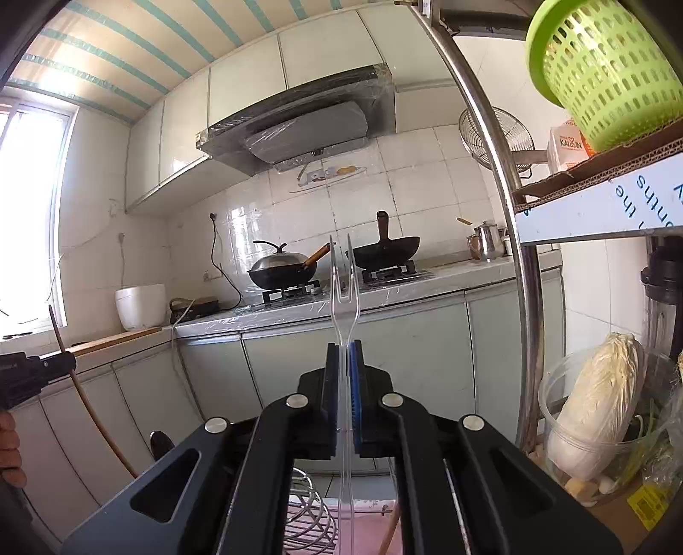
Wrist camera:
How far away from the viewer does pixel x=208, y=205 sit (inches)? 60.4in
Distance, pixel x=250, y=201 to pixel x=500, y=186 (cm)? 144.7cm
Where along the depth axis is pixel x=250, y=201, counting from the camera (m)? 1.468m
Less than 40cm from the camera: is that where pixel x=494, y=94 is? no
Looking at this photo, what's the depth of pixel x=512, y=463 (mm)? 46mm
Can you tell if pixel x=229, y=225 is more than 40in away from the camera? yes
